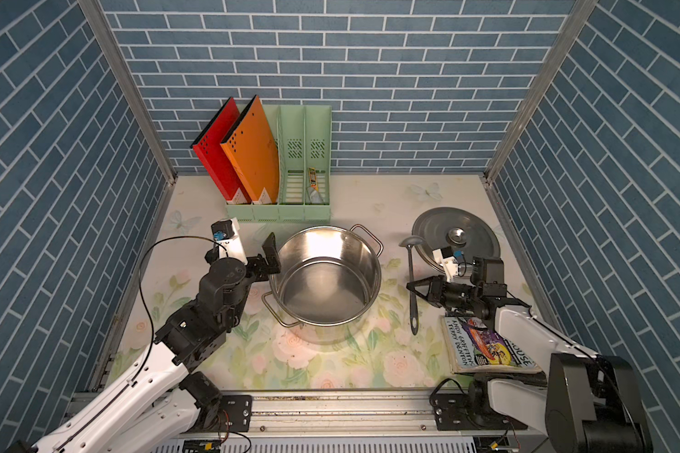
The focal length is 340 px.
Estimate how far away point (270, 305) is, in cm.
73.7
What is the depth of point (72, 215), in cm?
76.5
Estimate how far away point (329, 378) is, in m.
0.800
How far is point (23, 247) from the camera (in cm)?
63.8
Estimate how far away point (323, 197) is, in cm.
115.9
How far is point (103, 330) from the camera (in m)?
0.886
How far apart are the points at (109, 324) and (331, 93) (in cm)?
90.1
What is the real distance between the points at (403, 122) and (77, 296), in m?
1.015
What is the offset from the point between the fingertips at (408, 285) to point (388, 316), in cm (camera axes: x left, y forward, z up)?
4.3, 3.9, -9.2
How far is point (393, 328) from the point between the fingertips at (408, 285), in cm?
12.3
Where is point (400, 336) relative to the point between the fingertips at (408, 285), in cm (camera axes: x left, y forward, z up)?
1.7, 0.6, -13.3
